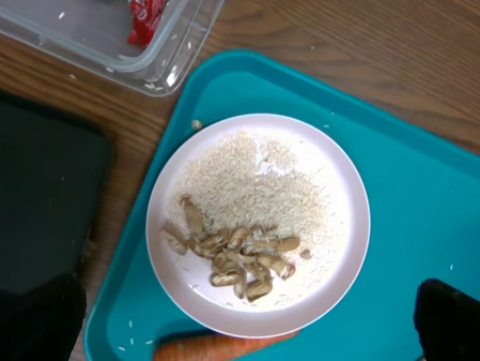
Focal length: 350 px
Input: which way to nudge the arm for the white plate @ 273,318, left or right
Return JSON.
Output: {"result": "right"}
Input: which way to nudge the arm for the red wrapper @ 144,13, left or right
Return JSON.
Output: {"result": "left"}
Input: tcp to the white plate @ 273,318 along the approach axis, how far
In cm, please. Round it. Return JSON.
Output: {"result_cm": 14}
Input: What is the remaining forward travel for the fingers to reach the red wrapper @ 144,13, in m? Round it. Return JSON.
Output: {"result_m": 0.20}
